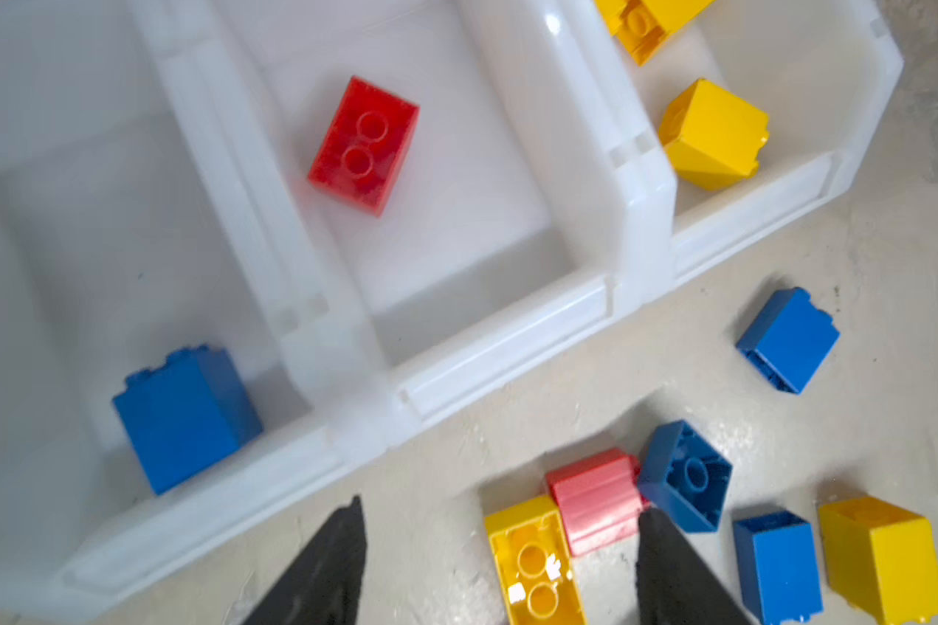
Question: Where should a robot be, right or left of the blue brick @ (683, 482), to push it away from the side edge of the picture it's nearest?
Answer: right

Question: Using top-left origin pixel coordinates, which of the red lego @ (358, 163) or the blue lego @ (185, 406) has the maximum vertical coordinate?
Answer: the blue lego

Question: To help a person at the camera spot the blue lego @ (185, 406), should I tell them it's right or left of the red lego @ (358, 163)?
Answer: left

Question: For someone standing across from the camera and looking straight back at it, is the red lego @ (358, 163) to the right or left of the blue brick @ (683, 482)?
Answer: right

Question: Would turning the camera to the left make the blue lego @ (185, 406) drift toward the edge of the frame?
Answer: no

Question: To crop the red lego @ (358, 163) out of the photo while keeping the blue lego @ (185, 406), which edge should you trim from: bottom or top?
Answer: top

